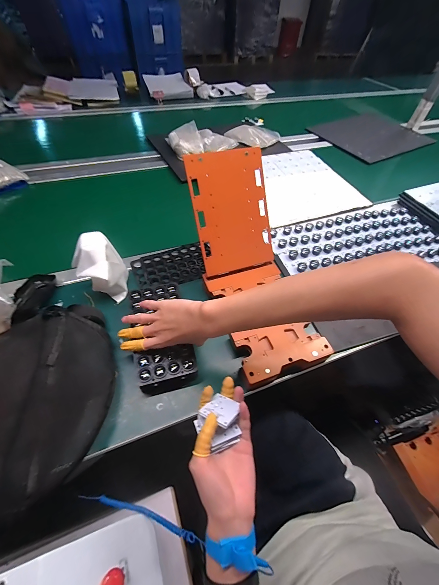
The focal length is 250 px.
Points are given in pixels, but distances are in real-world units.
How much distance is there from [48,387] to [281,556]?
450mm

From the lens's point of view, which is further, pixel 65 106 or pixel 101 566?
pixel 65 106

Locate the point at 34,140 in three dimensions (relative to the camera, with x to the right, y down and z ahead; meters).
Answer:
(-0.854, -0.699, 1.171)

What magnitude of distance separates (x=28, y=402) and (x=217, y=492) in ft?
0.988

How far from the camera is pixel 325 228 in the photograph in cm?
70.6

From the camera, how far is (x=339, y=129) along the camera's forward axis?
49.88 inches

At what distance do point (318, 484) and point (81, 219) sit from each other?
0.976m

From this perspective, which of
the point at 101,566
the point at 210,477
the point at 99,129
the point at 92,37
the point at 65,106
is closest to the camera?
the point at 210,477

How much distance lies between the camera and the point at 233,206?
522 millimetres

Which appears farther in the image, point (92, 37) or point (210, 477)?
point (92, 37)

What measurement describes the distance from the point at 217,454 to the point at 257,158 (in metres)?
0.517

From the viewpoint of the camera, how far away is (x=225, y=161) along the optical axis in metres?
0.493

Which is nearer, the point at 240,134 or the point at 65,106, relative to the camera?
the point at 240,134

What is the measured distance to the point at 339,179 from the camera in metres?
0.863

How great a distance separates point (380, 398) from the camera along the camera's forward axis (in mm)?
933

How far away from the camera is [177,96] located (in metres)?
1.256

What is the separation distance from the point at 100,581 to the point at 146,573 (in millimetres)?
71

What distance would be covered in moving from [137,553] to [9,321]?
1.427 ft

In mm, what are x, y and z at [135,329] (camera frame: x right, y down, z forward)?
(-142, 63, 429)

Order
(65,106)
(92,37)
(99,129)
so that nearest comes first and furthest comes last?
(65,106), (99,129), (92,37)

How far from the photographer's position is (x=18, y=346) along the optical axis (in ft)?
1.348

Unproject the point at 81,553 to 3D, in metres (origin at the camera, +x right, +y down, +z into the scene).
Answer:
(-0.190, 0.358, 0.349)

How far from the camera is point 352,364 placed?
0.949 metres
